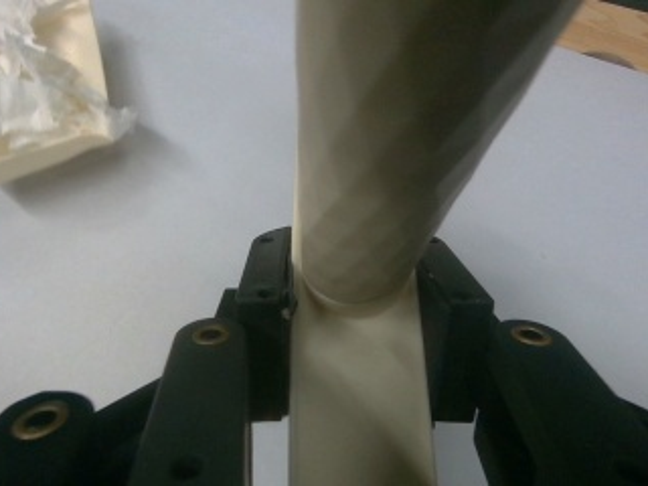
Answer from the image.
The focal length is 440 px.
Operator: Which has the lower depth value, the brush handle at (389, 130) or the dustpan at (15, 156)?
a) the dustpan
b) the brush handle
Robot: b) the brush handle
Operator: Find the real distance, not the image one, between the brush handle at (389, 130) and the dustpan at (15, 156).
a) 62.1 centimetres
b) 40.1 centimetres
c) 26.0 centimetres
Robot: c) 26.0 centimetres
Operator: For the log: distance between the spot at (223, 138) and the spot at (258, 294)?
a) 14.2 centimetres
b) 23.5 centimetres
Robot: b) 23.5 centimetres
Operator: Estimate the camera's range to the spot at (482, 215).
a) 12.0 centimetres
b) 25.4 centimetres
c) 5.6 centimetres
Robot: b) 25.4 centimetres
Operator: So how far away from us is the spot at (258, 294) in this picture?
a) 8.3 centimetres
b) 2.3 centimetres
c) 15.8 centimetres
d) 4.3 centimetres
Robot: a) 8.3 centimetres
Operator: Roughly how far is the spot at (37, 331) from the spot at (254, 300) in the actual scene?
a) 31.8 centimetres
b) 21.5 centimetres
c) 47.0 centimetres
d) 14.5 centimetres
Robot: b) 21.5 centimetres
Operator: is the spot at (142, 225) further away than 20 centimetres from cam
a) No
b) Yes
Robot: b) Yes
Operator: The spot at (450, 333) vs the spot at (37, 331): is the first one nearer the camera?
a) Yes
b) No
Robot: a) Yes
